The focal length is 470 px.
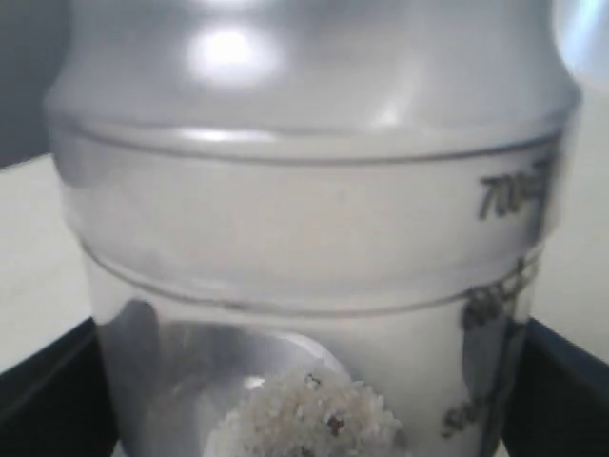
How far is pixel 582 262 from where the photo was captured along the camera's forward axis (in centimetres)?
40.0

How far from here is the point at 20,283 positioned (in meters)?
0.358

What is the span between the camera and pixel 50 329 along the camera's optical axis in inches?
12.89

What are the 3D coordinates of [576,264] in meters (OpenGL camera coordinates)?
(0.230, -0.048, -0.398)

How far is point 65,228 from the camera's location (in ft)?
1.332

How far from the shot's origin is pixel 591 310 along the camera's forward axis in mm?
359

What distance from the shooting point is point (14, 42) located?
0.688 meters

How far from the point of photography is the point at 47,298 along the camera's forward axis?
1.141 feet

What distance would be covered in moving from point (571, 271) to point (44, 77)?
76.0 centimetres

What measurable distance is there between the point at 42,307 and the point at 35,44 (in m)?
0.527

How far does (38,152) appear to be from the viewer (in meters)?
0.794

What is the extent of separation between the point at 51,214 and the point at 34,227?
0.061 feet

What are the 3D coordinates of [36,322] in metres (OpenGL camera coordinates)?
(-0.186, -0.080, -0.331)

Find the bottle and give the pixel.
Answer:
(304, 219)

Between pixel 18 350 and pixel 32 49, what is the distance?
0.557m
